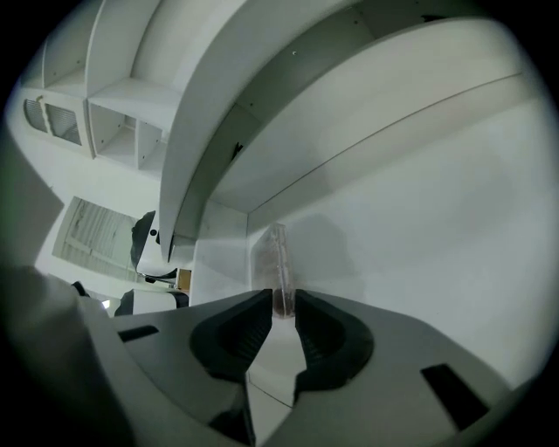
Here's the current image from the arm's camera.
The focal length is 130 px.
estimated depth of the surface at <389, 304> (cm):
6.8
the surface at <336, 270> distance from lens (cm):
10.4
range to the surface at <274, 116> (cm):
9.9
